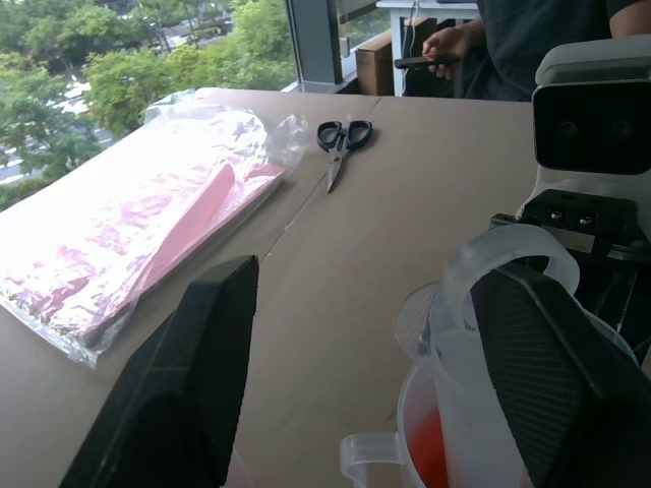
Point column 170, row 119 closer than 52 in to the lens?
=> Yes.
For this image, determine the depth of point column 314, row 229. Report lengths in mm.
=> 404 mm.
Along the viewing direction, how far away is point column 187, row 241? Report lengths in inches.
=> 15.6 in.
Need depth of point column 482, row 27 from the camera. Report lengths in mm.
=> 916 mm.
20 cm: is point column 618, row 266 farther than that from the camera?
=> No.
